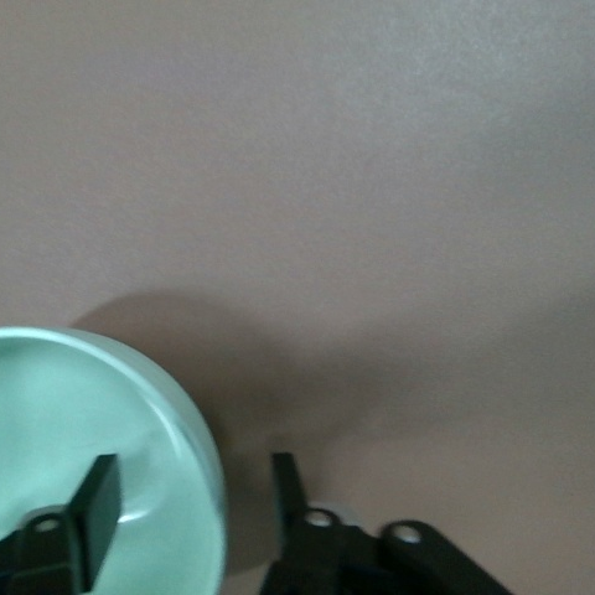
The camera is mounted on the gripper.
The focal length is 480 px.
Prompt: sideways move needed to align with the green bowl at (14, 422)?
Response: left: 7.3 centimeters

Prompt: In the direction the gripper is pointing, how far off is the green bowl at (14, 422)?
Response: roughly 2.5 centimeters

